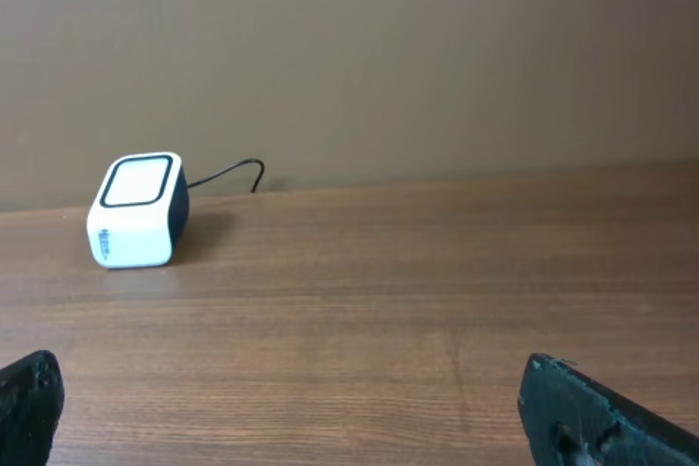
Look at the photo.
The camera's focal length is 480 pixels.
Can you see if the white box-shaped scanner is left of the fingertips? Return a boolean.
true
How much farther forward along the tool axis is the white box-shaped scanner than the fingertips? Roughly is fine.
36 centimeters
